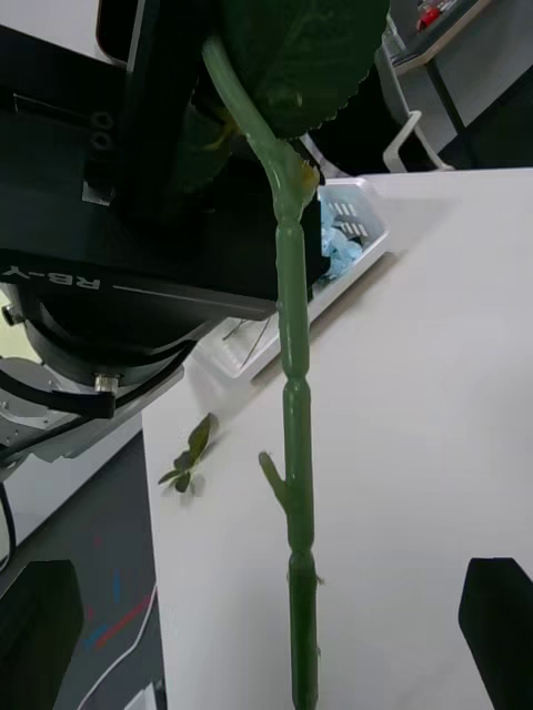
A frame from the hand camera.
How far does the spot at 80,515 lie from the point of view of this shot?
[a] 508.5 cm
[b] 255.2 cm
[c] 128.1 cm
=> [b] 255.2 cm
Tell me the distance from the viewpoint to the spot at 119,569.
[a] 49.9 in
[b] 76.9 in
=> [b] 76.9 in
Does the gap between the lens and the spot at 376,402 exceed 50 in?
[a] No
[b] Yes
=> [a] No
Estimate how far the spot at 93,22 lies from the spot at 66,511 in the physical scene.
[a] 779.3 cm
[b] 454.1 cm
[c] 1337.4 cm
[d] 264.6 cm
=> [d] 264.6 cm
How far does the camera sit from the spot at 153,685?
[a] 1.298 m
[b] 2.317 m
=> [a] 1.298 m
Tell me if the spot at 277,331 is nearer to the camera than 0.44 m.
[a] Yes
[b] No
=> [b] No
